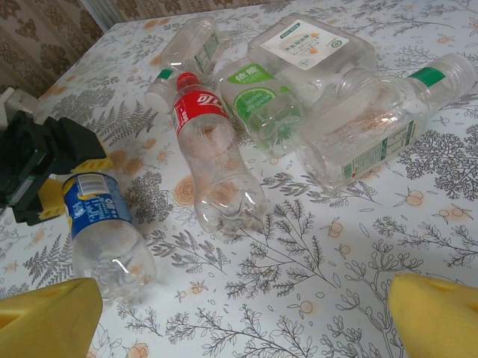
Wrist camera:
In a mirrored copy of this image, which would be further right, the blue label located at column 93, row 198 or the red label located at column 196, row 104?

the blue label

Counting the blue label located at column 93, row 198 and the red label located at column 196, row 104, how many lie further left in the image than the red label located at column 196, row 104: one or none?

one

